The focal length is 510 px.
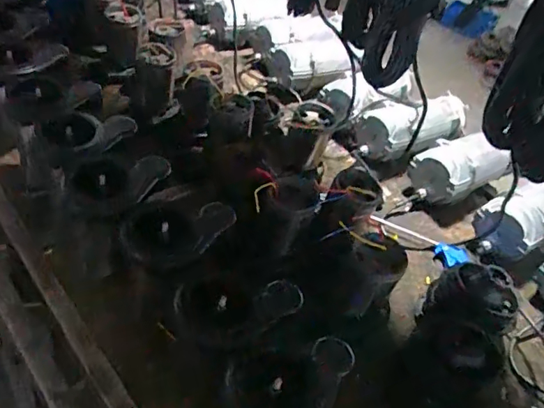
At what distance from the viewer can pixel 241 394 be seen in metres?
0.771

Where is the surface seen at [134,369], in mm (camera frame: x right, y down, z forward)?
(-211, 255, 757)

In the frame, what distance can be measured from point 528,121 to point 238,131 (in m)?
0.533

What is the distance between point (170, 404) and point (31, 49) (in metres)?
0.759

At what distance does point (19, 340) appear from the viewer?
3.174 ft

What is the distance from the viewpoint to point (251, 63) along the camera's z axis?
151.1 cm

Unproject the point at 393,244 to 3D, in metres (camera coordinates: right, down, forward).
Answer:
(0.191, 0.064, 0.810)

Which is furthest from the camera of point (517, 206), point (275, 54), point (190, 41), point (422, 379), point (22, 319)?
point (190, 41)

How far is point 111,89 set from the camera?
127.1 cm

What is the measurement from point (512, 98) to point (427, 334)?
38.5 centimetres

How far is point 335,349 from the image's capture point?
791mm

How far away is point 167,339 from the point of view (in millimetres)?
767

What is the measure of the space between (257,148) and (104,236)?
0.381 metres

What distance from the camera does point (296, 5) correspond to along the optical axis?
114.9 centimetres

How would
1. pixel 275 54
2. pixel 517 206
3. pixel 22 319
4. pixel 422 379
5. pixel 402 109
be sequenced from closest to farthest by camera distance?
pixel 422 379 < pixel 22 319 < pixel 517 206 < pixel 402 109 < pixel 275 54

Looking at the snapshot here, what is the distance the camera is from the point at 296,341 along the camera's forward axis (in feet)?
2.588

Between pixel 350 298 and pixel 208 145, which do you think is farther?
pixel 208 145

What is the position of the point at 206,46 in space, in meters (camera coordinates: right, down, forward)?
(-0.203, -0.482, 1.567)

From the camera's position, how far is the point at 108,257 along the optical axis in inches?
33.96

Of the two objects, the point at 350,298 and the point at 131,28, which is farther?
the point at 131,28

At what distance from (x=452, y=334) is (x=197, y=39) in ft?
3.814

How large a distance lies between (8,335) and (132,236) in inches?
15.48
